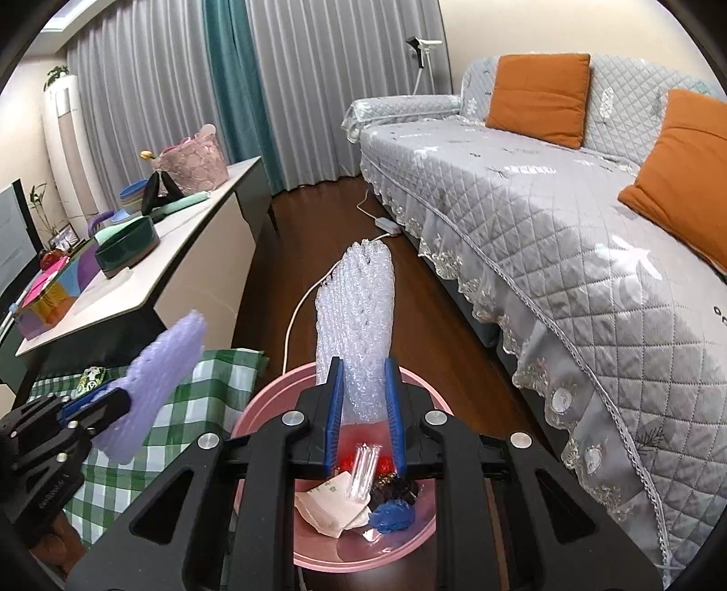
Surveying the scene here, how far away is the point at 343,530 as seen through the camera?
0.324 metres

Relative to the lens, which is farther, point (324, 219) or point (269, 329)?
point (324, 219)

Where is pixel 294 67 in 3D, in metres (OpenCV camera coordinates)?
(-0.481, -1.614, 1.409)

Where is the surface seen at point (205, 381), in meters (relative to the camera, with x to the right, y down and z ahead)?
(-0.193, 0.101, 0.291)

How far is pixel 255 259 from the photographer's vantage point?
1189 mm

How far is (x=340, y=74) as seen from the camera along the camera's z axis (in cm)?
150.2

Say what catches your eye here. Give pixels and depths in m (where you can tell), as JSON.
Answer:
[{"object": "blue wrapper", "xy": [393, 516], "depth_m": 0.307}, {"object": "white cabinet", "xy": [182, 255], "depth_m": 0.391}, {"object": "grey-covered sofa", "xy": [545, 205], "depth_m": 0.302}, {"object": "clear white bubble-wrap sheet", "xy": [357, 318]}, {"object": "white cable", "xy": [288, 330]}, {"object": "pink basin", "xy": [273, 409]}]

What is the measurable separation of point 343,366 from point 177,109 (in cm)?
230.0

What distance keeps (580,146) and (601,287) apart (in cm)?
80.6

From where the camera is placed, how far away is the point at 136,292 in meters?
0.292

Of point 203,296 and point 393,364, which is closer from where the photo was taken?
point 393,364

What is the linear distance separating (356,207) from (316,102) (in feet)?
3.076

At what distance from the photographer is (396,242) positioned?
3.612 ft

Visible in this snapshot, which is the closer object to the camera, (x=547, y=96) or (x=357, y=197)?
(x=547, y=96)

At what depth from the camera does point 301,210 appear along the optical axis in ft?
5.270

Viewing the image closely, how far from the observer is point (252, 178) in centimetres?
95.5

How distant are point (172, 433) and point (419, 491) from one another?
384 millimetres

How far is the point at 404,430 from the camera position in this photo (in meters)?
0.076
